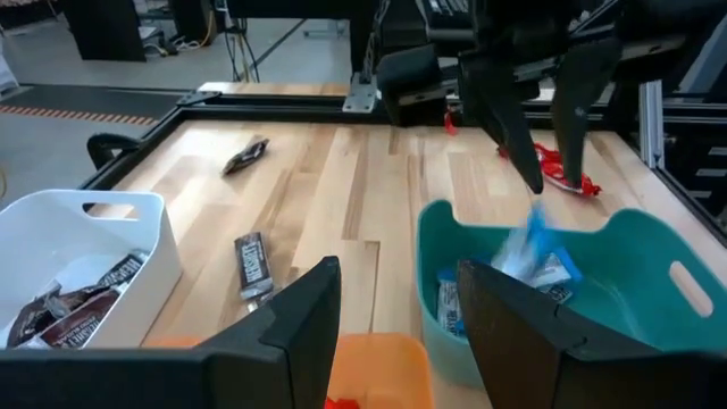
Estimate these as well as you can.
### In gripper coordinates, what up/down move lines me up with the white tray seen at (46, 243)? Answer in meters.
0.095 m down.

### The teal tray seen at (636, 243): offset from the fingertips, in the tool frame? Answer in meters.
0.218 m right, 0.079 m down, 0.185 m forward.

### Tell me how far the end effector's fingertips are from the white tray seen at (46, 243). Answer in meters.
0.394 m.

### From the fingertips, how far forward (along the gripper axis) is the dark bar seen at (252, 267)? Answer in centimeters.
21.5 cm.

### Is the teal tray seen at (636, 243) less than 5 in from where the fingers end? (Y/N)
N.

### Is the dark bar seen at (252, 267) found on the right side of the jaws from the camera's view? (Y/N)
N.

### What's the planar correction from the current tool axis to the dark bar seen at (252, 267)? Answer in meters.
0.120 m left, 0.118 m down.

